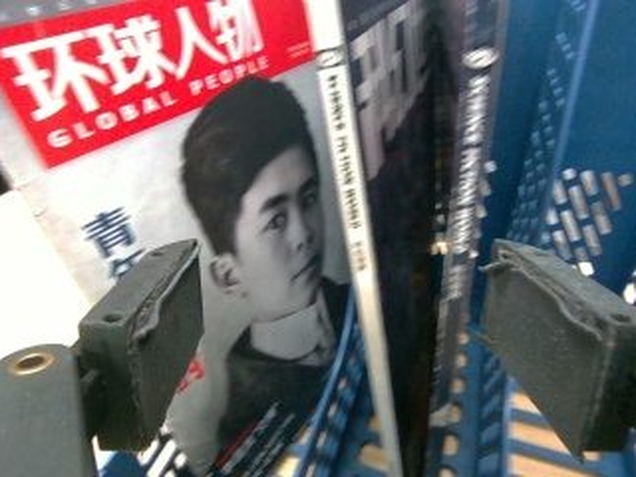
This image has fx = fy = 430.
The depth of the point at [243, 154] is twenty-three centimetres.
The point at [285, 342] lies at a distance from the red-titled magazine near [215, 169] of about twelve centimetres.
distance from the point at [130, 191] to the point at [358, 235] is roughly ten centimetres
The red-titled magazine near [215, 169] lies at roughly twenty-one centimetres from the camera.
Of the point at [358, 235] and the point at [601, 150], the shallower in depth is the point at [358, 235].
The image puts the point at [130, 191] at a depth of eighteen centimetres.
